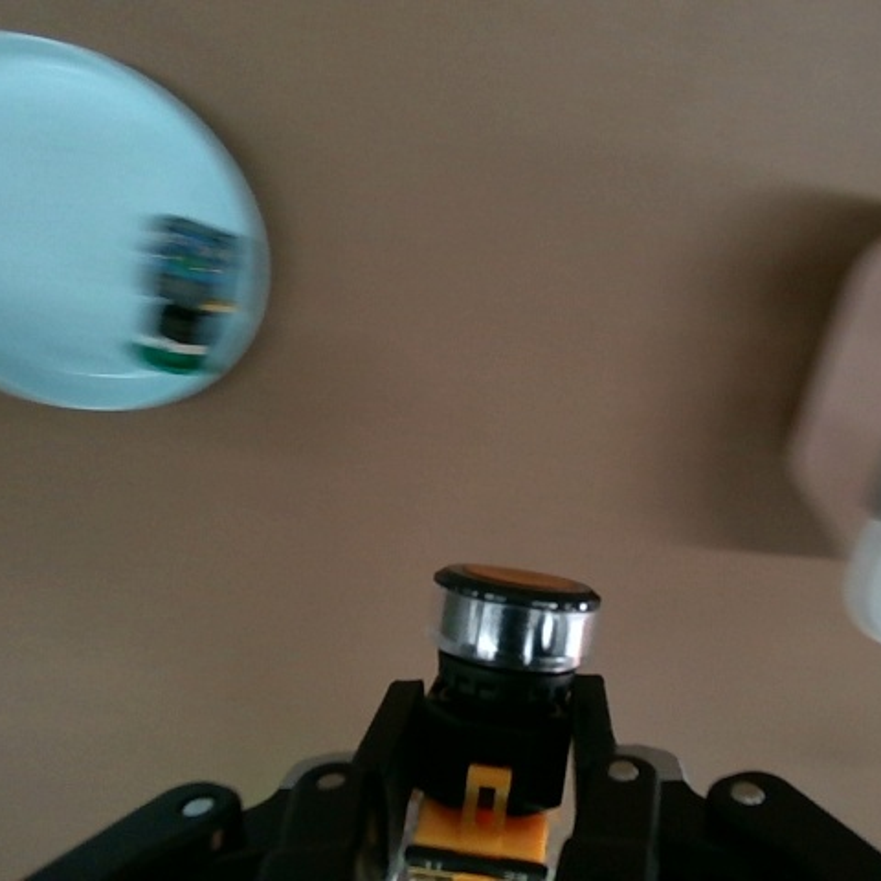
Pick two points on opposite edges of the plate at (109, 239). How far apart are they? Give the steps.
Actual size ~ 18.0 cm
Edges: (108, 59), (108, 410)
Size in pixels = 410 - 59 = 351 px
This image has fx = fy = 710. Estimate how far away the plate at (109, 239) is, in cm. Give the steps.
Depth = focal length * actual size / size in pixels = 710 * 18.0 / 351 = 36.4 cm
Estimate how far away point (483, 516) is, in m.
0.486
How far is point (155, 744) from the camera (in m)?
0.538
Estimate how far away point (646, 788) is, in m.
0.113
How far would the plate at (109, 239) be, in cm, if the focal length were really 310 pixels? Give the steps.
Depth = focal length * actual size / size in pixels = 310 * 18.0 / 351 = 15.9 cm
